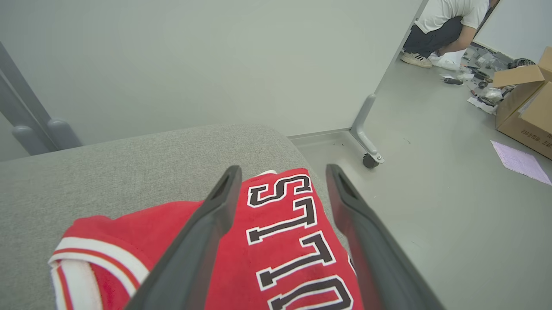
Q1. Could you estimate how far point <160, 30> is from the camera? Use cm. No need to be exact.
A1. 43 centimeters

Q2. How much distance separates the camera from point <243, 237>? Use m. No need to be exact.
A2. 0.19 meters

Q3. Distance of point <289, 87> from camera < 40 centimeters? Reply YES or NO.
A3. NO

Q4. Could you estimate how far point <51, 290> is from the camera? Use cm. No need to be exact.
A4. 16 centimeters

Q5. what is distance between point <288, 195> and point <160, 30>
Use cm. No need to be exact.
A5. 45 centimeters

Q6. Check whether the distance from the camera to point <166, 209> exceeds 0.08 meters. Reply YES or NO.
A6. YES

